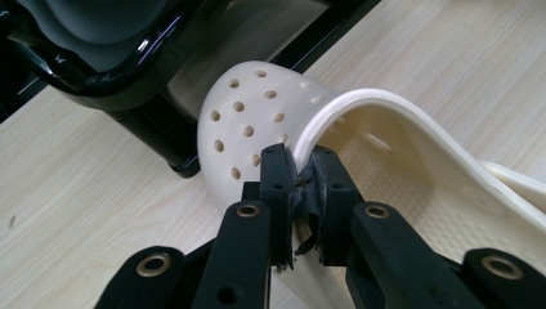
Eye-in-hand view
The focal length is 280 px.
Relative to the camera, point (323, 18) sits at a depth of twenty-six centimetres.
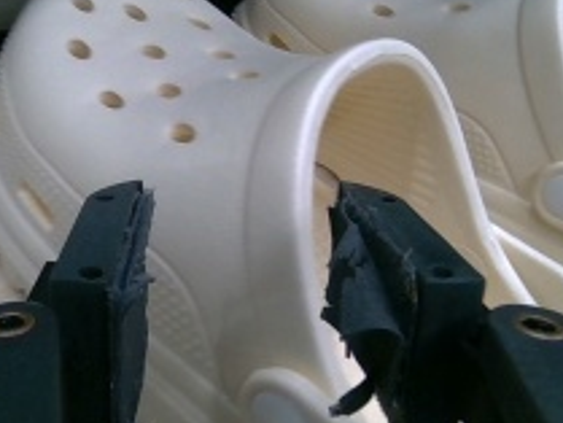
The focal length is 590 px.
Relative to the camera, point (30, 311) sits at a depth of seven centimetres.
